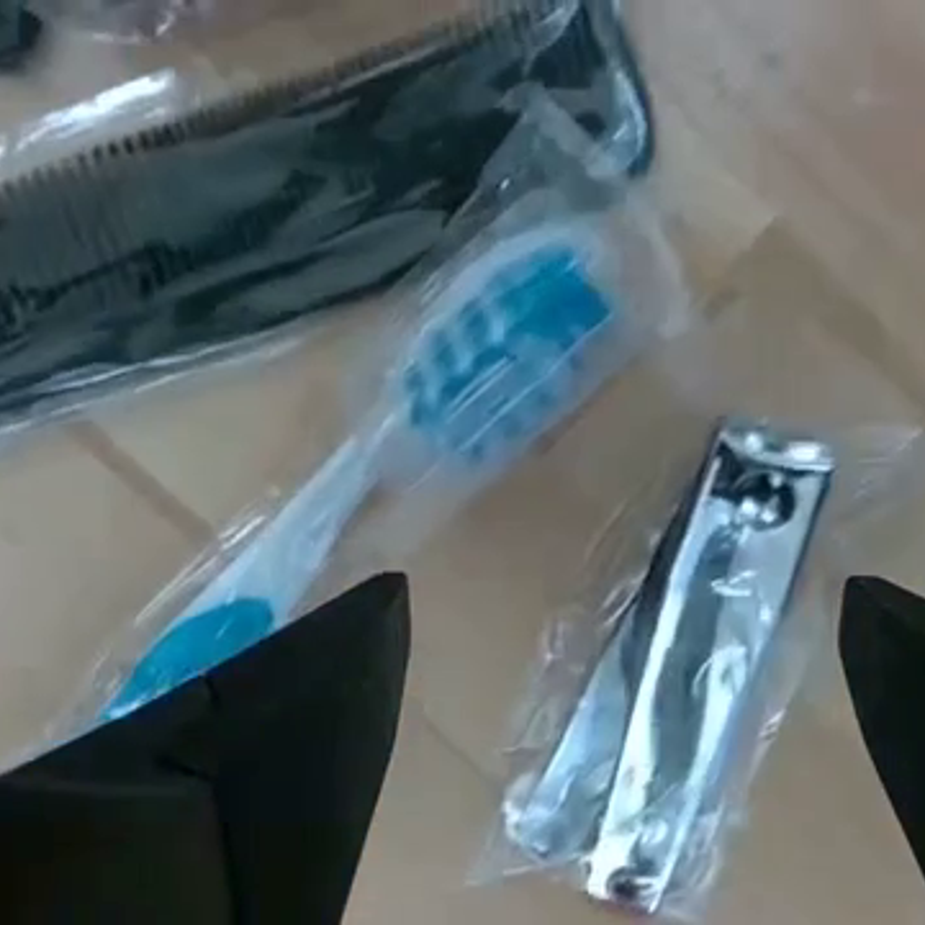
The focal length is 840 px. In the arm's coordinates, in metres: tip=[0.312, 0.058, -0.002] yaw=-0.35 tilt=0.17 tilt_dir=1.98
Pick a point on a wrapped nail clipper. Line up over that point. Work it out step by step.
Wrapped nail clipper: pixel (677, 682)
Spot straight below the gripper: (629, 578)
Offset right in the image ≈ 0.008 m
Offset up in the image ≈ -0.015 m
Image right, in the arm's axes = (cos(yaw), sin(yaw)) = (cos(-0.35), sin(-0.35)) = (0.939, -0.343)
Image up, in the arm's axes = (-sin(yaw), cos(yaw)) = (0.343, 0.939)
Move = offset right × image right + offset up × image up = 0.008 × (0.939, -0.343) + (-0.015) × (0.343, 0.939) = (0.002, -0.017) m
Target = tip + move = (0.312, 0.058) + (0.002, -0.017) = (0.314, 0.041) m
Distance to move = √(0.002² + (-0.017)²) = 0.017 m
Lined up before the move (within 0.02 m)? 0.017 < 0.02, so yes
